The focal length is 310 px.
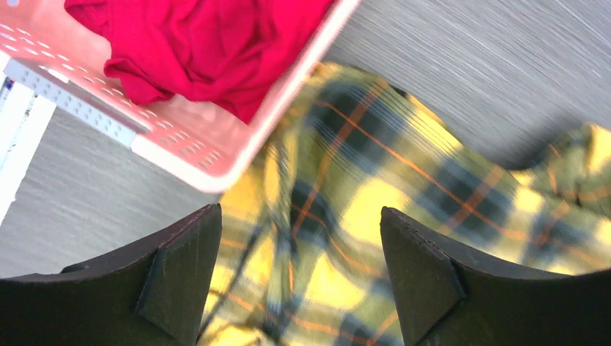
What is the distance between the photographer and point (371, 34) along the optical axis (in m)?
0.276

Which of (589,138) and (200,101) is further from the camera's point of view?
(589,138)

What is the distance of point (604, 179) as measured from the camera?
1.026 ft

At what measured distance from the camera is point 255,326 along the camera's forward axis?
11.88 inches

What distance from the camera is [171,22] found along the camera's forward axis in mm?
236

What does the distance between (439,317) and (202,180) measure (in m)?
0.157

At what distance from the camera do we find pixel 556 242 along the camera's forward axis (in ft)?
1.050

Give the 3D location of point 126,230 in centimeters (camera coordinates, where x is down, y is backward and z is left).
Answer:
(5.0, -28.1, 16.3)

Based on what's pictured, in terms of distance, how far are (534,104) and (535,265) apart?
0.570 feet

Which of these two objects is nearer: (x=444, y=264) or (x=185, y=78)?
(x=444, y=264)

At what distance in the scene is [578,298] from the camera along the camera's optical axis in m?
0.045

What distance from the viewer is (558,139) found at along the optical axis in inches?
12.43

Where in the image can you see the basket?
(238, 144)

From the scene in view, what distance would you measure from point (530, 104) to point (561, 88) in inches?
1.40

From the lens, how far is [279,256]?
28.8 cm

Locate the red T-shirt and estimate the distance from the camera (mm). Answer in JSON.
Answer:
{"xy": [194, 36], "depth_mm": 238}

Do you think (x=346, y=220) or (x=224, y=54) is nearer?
(x=224, y=54)

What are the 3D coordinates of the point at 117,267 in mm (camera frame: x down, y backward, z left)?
(22, -74, 45)

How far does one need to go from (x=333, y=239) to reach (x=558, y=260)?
0.860ft
